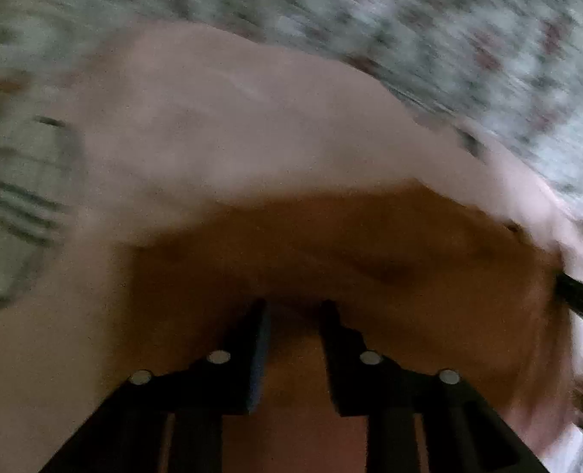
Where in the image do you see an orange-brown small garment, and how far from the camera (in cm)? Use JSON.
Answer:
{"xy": [341, 252], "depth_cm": 15.1}

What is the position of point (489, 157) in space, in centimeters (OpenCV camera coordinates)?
(21.9, -8.8, 22.3)

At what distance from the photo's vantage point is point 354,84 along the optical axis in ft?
0.67

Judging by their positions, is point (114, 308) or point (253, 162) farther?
point (253, 162)

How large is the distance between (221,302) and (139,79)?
170mm

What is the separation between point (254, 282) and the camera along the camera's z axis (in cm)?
13.6

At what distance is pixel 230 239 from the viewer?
14.2 centimetres

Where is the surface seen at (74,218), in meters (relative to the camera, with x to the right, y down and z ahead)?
(-0.132, -0.011, 0.121)

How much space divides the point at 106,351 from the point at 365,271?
15.3cm

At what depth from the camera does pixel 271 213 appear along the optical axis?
5.96 inches

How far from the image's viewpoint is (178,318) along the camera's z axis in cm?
12.2

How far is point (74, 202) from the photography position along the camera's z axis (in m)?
0.12

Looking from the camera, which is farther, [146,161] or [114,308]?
[146,161]

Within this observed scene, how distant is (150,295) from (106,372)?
0.173 feet

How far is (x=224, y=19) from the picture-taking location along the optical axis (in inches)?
7.51

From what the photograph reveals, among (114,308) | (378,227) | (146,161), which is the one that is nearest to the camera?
(114,308)

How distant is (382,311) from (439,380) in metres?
0.07

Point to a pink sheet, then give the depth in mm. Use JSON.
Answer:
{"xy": [234, 123], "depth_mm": 161}

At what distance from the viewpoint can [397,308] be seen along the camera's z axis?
138mm
